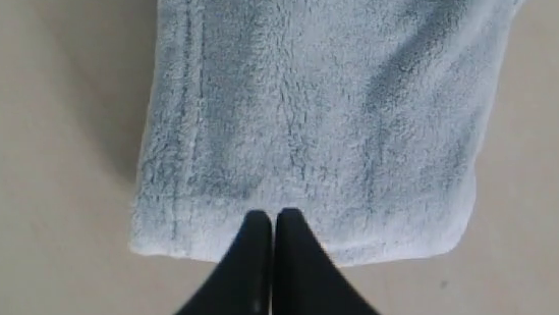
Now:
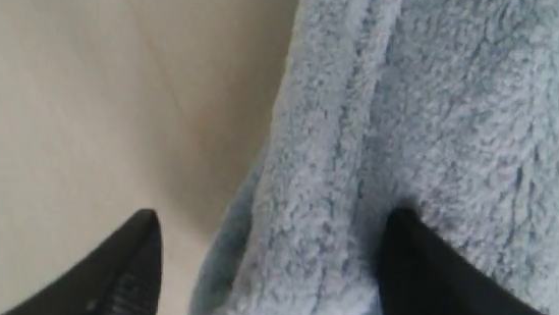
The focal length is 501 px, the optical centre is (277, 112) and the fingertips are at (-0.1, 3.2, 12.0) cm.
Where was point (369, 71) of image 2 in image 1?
[194, 65]
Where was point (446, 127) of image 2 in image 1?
[239, 79]
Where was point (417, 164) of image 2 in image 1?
[232, 105]
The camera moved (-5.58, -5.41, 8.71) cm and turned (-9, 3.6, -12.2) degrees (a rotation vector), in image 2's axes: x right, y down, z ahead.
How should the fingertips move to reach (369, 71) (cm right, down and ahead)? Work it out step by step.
Same point in image 1: (194, 65)
Lens distortion: small
Without the rotation = (194, 65) rotated by (9, -3.6, 12.2) degrees = (179, -38)
Parallax in x = 179 - 369 = -190 px
Pixels from centre = 179 - 277 = -98 px
Depth = (focal length × move right - pixels from centre × move ahead) / parallax = (501 × (-5.58) - (-98) × 8.71) / (-190) = (-2795.58 - (-853.58)) / (-190) = -1942 / (-190) = 10.2 cm
Right of the camera = (x - centre x) × depth / focal length = (369 - 277) × 10.2 / 501 = 1.9 cm
Down from the camera = (y - centre y) × depth / focal length = (71 - 112) × 10.2 / 501 = -0.8 cm
Offset = (right, down, depth) - fingertips = (1.9, -0.8, 10.2) - (-0.1, 3.2, 12.0) = (2.0, -4.0, -1.8) cm
Between the fingers? no
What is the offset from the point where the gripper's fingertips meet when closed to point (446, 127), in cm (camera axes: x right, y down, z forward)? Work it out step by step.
Same point in image 1: (239, 79)
Lens distortion: small
Without the rotation = (239, 79) rotated by (9, -3.6, 12.2) degrees = (223, -12)
Parallax in x = 223 - 446 = -223 px
Pixels from centre = 223 - 277 = -54 px
Depth = (focal length × move right - pixels from centre × move ahead) / parallax = (501 × (-5.58) - (-54) × 8.71) / (-223) = (-2795.58 - (-470.34)) / (-223) = -2325.24 / (-223) = 10.4 cm
Right of the camera = (x - centre x) × depth / focal length = (446 - 277) × 10.4 / 501 = 3.5 cm
Down from the camera = (y - centre y) × depth / focal length = (127 - 112) × 10.4 / 501 = 0.3 cm
Offset = (right, down, depth) - fingertips = (3.5, 0.3, 10.4) - (-0.1, 3.2, 12.0) = (3.6, -2.9, -1.6) cm
Between the fingers? no
